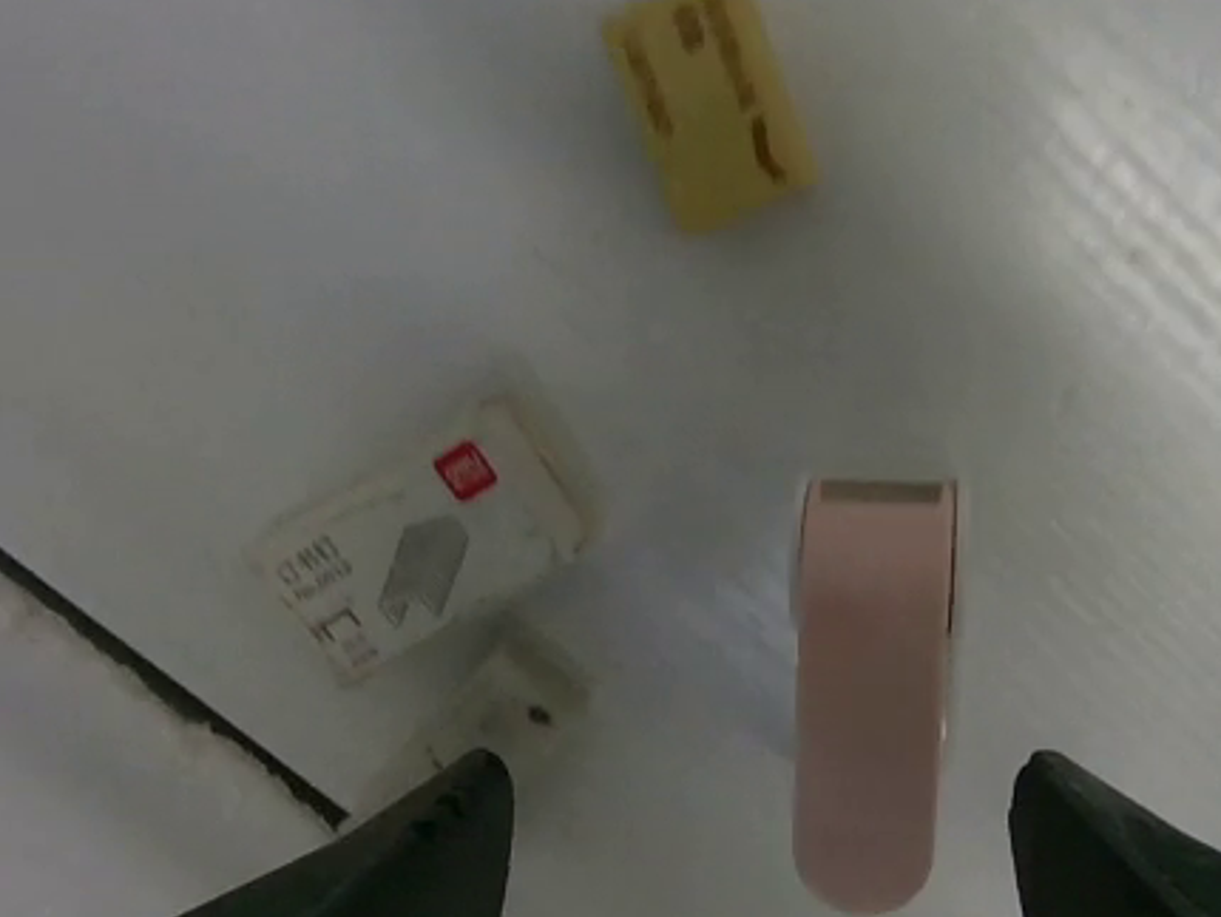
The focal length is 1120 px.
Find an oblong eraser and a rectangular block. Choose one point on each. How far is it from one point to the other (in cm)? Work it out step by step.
Oblong eraser: at (870, 708), depth: about 16.3 cm
Rectangular block: at (705, 97), depth: about 15.8 cm
Offset in the image plane: about 9.0 cm
Depth offset = 16.3 - 15.8 = 0.5 cm
Straight-line distance = sqrt(offset in the image plane^2 + depth offset^2) = sqrt(9.0^2 + 0.5^2) = 9.0 cm
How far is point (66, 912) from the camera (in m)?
0.238
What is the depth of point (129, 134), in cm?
18.1
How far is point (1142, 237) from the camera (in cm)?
16.6
